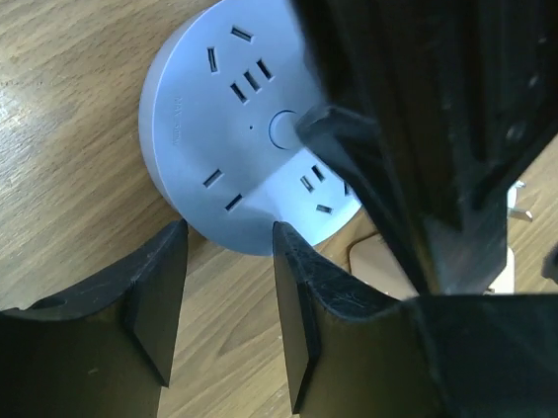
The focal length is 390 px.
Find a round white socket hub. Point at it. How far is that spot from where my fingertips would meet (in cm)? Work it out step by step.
Where the fingertips would meet: pixel (229, 228), depth ≈ 14.9 cm
Round white socket hub: pixel (229, 86), depth ≈ 13.2 cm
Ahead = object depth - fingertip depth = 13.2 - 14.9 = -1.7 cm
Right of the fingertips ≈ 0.1 cm
Down from the fingertips ≈ -5.0 cm
Distance = sqrt(ahead^2 + right^2 + down^2) = sqrt((-1.7)^2 + 0.1^2 + (-5.0)^2) = 5.3 cm
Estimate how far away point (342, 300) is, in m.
0.074
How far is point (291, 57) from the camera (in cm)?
13.7
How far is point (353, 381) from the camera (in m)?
0.054
